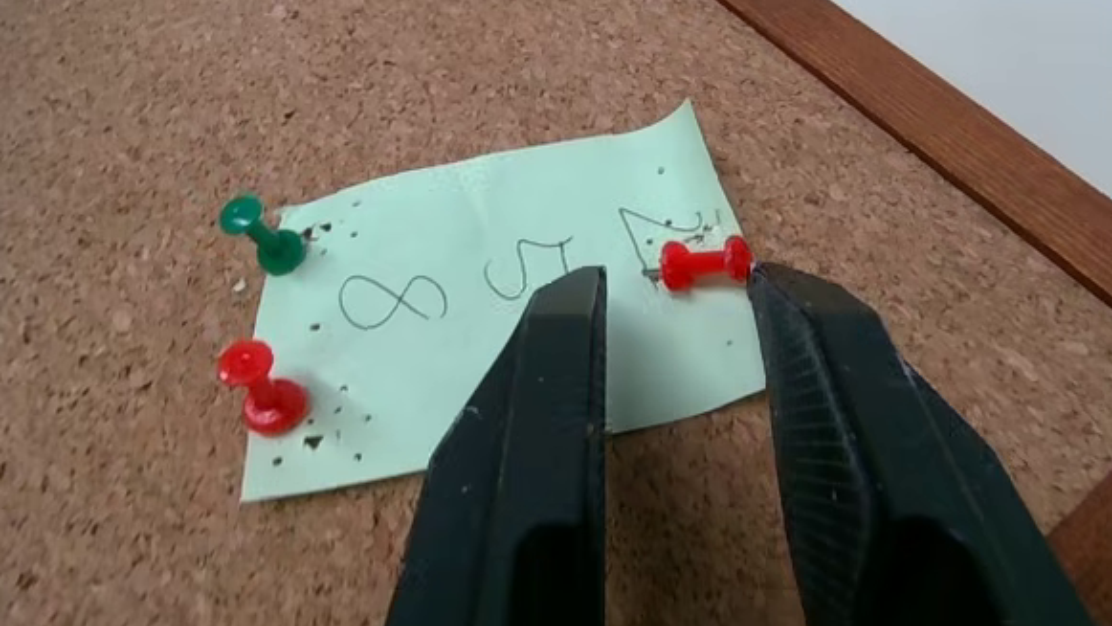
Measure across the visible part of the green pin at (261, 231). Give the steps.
Actual size ~ 1.4 cm
Edges: (229, 200), (297, 265)
Size in the image = sqrt((297 - 229)**2 + (265 - 200)**2) = 94 px
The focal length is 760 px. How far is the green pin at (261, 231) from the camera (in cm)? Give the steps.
Distance = focal length * actual size / size in the image = 760 * 1.4 / 94 = 11.3 cm
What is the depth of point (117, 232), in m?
0.122
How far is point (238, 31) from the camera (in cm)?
15.3
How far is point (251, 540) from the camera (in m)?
0.094
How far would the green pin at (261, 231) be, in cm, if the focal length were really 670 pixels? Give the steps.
Distance = focal length * actual size / size in the image = 670 * 1.4 / 94 = 10.0 cm
